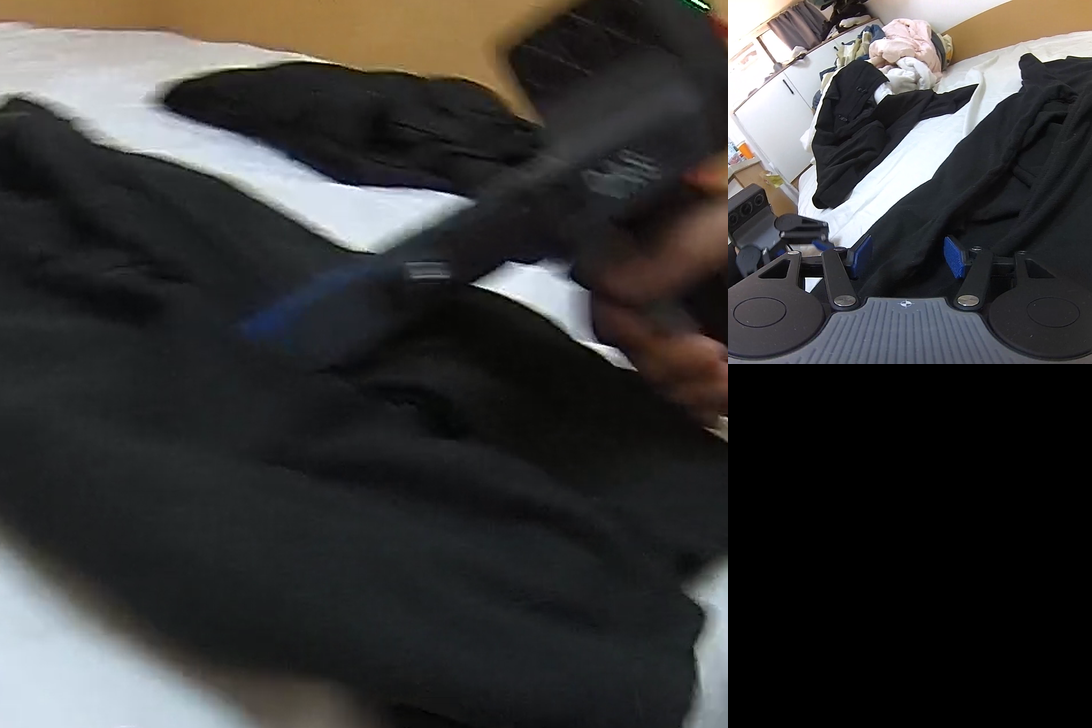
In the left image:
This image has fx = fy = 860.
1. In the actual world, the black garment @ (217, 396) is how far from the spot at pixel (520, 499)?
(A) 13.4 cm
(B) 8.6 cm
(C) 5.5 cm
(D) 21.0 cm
B
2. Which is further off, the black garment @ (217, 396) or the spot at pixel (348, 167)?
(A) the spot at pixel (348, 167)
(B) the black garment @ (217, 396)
A
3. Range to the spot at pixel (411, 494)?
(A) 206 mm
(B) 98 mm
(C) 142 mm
A
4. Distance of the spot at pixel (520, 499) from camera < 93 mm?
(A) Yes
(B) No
B
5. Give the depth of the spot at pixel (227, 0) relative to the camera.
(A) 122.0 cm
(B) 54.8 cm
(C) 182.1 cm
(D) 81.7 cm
A
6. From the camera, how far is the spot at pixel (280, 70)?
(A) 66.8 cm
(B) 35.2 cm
A
